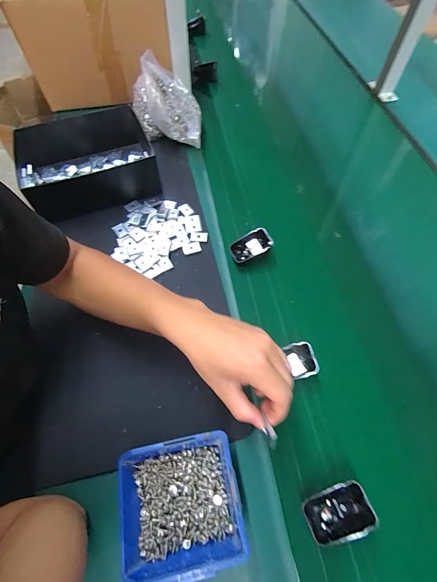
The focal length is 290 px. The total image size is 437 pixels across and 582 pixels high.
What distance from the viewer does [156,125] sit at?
0.641 meters

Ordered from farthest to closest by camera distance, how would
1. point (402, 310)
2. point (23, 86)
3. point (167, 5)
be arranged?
point (23, 86)
point (167, 5)
point (402, 310)

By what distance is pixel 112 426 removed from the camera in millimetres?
370

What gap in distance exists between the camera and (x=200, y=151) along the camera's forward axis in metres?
0.643

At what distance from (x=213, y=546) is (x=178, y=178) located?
602 mm

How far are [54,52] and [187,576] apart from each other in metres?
0.948

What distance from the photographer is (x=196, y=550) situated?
301 millimetres

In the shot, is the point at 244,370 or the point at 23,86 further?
the point at 23,86

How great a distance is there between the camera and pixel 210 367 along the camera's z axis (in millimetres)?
281

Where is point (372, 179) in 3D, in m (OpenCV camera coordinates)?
(0.426, -0.309, 0.807)

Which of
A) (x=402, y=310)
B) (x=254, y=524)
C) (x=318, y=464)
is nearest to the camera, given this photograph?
(x=254, y=524)

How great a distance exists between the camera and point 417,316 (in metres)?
0.471

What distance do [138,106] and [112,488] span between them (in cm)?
70.3

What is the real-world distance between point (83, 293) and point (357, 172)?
807 mm

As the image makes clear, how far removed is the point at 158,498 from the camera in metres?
0.321

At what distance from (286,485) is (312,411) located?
0.095m

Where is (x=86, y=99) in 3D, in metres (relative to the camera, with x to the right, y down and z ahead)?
(-0.327, -0.474, 0.719)

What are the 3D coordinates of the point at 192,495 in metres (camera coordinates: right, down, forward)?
(-0.029, 0.231, 0.328)

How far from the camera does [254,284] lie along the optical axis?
1.626 feet

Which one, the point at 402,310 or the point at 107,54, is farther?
the point at 107,54

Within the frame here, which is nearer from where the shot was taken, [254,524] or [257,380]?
[257,380]

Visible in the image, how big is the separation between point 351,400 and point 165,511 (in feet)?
0.886

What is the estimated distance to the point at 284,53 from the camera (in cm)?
127.2
